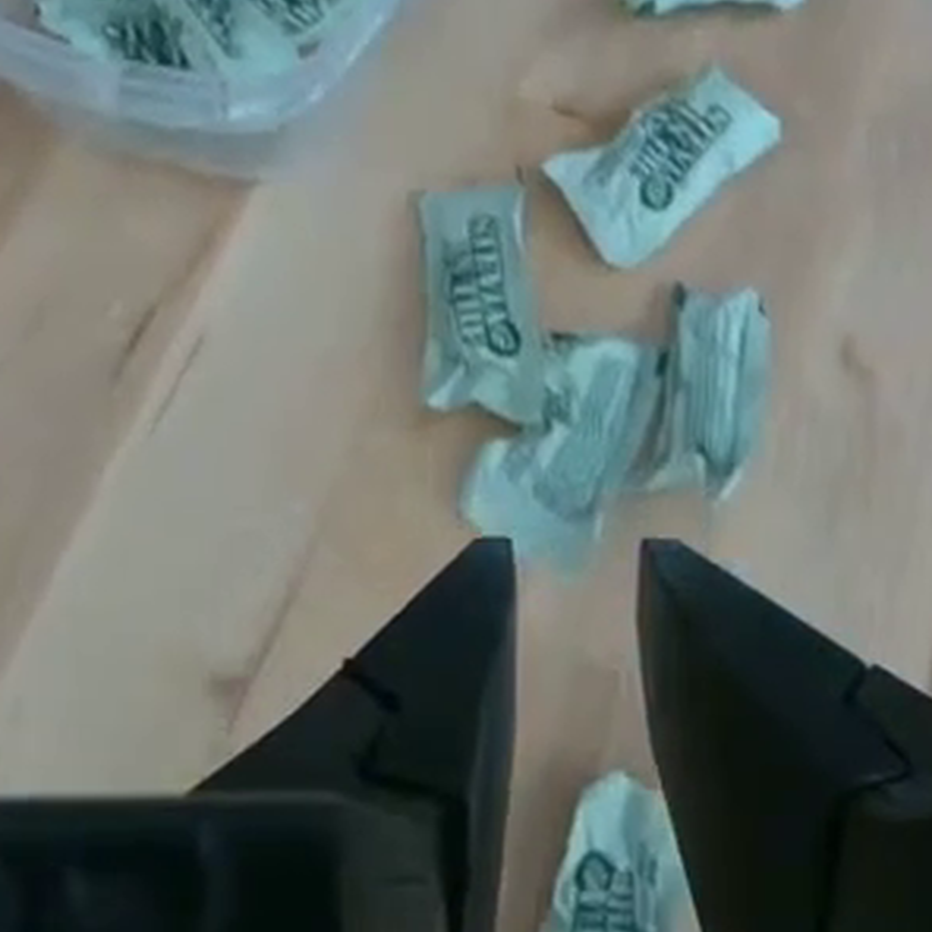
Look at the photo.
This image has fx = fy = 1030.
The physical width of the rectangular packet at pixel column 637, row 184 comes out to 2.8 centimetres.
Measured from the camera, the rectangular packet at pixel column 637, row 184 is 24.0 centimetres away.
